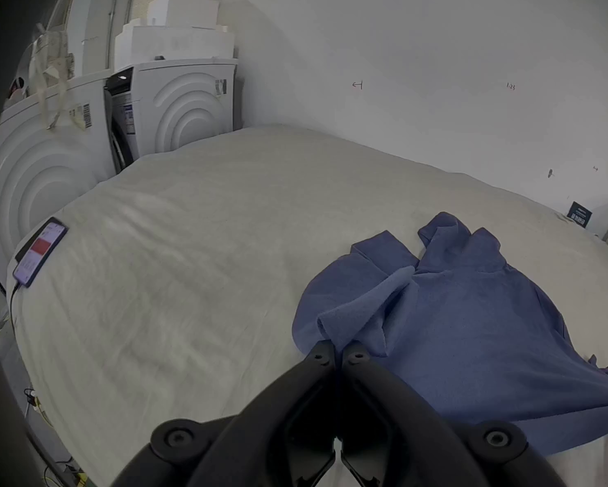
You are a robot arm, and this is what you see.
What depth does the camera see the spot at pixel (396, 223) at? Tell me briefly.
The estimated depth of the spot at pixel (396, 223) from the camera is 41.9 cm.
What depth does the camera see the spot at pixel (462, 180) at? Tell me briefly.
The estimated depth of the spot at pixel (462, 180) from the camera is 72.6 cm.
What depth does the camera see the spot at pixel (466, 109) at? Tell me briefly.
The estimated depth of the spot at pixel (466, 109) from the camera is 67.8 cm.
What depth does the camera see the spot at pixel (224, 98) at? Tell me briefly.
The estimated depth of the spot at pixel (224, 98) from the camera is 93.2 cm.
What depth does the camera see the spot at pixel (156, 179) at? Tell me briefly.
The estimated depth of the spot at pixel (156, 179) from the camera is 48.5 cm.
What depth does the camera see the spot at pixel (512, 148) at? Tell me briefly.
The estimated depth of the spot at pixel (512, 148) from the camera is 65.0 cm.
